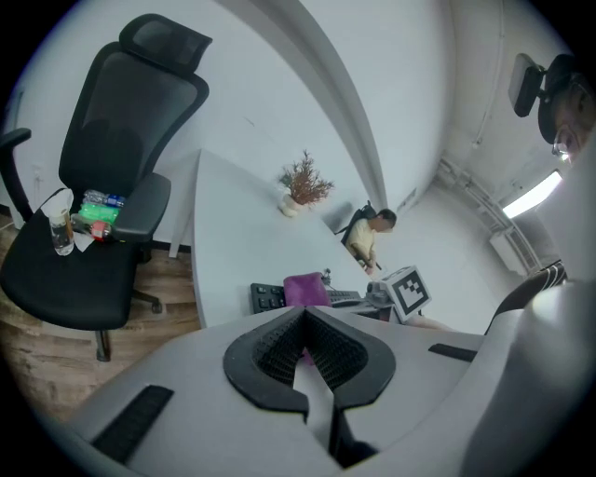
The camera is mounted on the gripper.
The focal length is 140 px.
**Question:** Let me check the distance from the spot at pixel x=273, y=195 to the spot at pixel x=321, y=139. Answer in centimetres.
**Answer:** 50.8 centimetres

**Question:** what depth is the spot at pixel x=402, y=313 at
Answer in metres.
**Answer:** 0.162 metres

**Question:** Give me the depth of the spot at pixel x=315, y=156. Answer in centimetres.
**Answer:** 89.1 centimetres

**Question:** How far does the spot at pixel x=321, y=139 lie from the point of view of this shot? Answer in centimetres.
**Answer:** 80.6 centimetres

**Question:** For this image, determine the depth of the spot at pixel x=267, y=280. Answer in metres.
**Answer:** 0.272 metres

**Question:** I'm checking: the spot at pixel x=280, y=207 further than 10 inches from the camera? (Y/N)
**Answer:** Y

